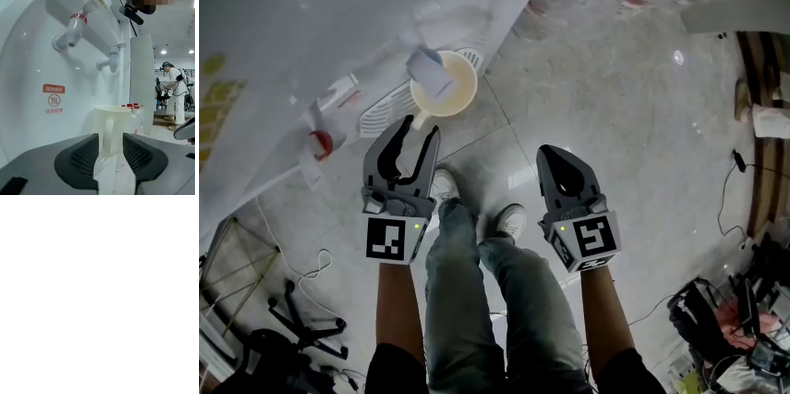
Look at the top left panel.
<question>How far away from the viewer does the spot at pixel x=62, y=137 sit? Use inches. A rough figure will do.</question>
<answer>4</answer>
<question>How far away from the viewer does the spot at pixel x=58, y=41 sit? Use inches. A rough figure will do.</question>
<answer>4</answer>
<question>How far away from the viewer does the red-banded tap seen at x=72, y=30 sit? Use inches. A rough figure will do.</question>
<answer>3</answer>
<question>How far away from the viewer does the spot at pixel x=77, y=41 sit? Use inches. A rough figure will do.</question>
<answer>3</answer>
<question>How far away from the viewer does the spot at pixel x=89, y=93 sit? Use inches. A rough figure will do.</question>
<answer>6</answer>
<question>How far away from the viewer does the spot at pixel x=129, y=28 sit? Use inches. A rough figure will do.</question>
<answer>49</answer>
